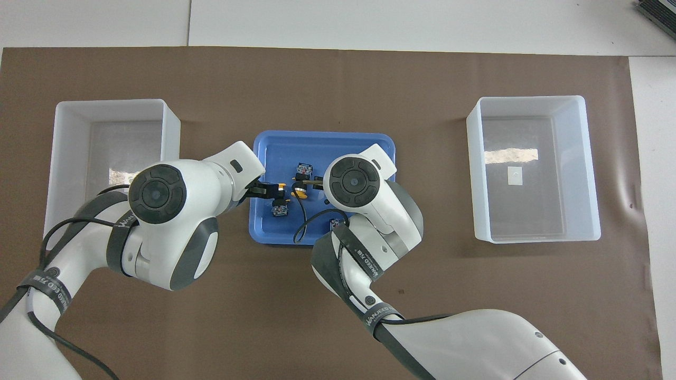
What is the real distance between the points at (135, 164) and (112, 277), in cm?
27.0
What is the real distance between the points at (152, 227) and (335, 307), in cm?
51.8
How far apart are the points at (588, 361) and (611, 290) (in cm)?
17.4
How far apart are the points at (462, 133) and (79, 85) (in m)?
0.977
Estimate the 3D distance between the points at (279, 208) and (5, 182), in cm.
67.4
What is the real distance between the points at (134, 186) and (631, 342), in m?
1.077
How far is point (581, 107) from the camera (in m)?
0.817
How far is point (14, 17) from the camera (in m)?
0.938
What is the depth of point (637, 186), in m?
0.889
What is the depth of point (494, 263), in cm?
85.8
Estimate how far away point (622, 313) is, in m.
0.849
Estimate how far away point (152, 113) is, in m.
0.877
